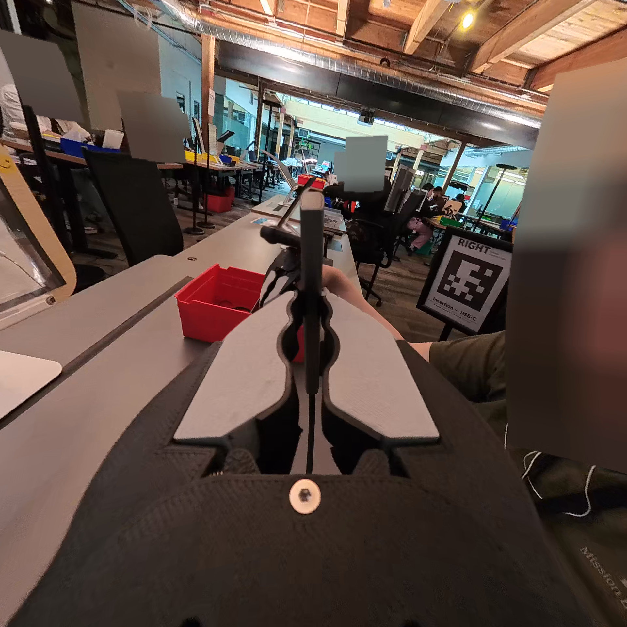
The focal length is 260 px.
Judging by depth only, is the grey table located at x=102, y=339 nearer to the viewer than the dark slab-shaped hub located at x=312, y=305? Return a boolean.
False
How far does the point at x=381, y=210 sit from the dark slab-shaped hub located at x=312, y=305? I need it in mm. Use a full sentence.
As the crow flies, the dark slab-shaped hub located at x=312, y=305 to the point at x=381, y=210 is 2151 mm.
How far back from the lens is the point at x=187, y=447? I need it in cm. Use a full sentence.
The point at x=187, y=447 lies at roughly 6.2 cm from the camera.
